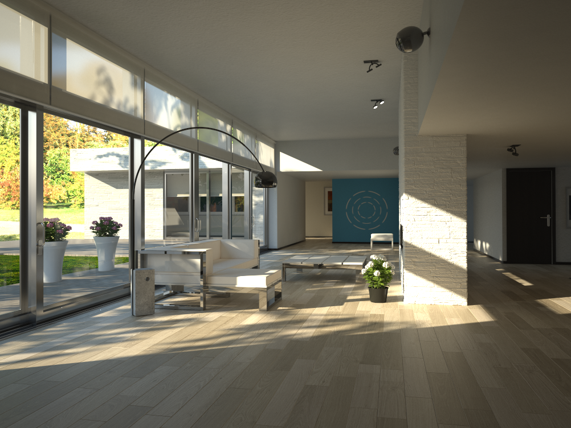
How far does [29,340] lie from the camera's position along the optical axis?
4.23m

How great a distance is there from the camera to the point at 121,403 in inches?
112

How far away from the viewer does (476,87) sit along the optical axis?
3599mm

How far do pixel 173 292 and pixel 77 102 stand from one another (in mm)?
2603

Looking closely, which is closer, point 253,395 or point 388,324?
point 253,395

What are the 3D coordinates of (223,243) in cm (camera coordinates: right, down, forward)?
(-93, 44, 761)

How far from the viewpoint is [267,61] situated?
6629 mm

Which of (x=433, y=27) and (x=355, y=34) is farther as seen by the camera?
(x=355, y=34)

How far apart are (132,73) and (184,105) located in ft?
5.33

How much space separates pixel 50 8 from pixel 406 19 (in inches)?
137

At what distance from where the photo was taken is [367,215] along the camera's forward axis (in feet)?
55.7

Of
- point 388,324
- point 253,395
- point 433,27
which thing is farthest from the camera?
point 388,324

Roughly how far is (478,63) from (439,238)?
10.2 ft

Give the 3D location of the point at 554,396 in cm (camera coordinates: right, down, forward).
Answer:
(155, 105, 293)

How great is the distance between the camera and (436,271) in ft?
19.1

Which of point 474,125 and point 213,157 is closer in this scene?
point 474,125

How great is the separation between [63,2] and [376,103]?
587 cm

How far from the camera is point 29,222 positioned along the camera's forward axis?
15.8 ft

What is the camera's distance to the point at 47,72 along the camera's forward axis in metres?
4.77

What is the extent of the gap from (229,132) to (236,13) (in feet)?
17.0

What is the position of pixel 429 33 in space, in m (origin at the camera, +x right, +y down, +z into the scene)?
(1.13, -1.41, 3.93)

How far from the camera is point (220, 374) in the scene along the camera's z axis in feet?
11.0

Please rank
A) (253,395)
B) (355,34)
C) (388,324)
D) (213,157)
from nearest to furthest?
(253,395) < (388,324) < (355,34) < (213,157)
